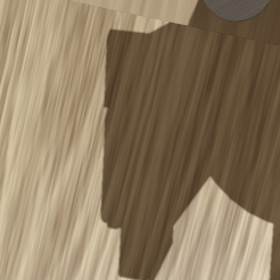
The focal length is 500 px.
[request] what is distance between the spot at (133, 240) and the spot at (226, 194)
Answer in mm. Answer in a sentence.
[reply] It comes to 34 millimetres.
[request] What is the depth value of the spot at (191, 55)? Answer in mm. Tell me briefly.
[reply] Approximately 154 millimetres.
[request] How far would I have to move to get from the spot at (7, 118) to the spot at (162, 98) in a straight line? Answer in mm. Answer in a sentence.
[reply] I get 53 millimetres.
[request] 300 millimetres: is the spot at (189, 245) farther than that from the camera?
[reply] No.
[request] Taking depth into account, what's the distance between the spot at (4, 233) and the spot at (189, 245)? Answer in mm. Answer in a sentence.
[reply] It's about 63 millimetres.
